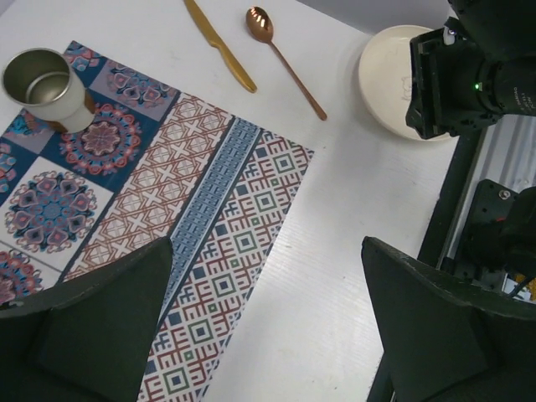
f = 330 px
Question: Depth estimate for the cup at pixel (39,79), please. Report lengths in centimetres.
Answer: 41.3 cm

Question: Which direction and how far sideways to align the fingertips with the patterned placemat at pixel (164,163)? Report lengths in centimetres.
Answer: 14.4 cm left

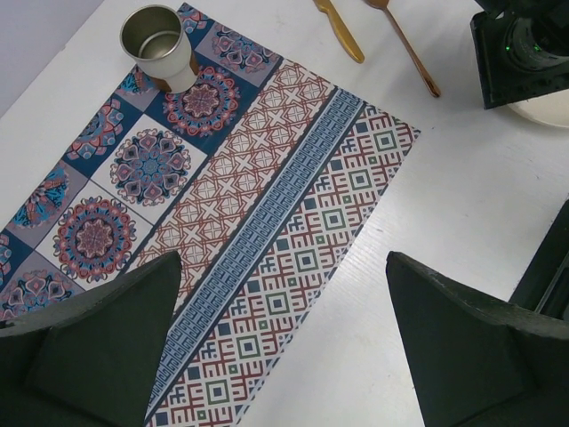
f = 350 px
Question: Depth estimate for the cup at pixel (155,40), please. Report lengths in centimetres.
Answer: 45.4 cm

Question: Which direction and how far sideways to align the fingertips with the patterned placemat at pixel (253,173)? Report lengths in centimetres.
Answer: 4.2 cm left

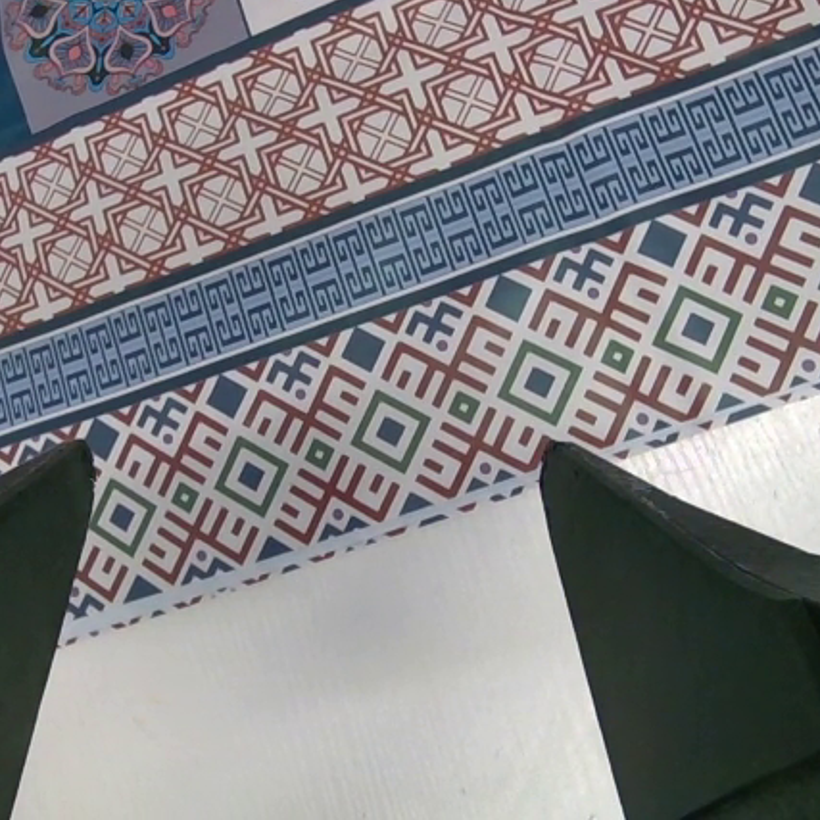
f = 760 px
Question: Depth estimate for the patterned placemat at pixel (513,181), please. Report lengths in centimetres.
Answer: 30.5 cm

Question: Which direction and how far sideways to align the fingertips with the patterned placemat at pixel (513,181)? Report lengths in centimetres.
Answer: 7.8 cm right

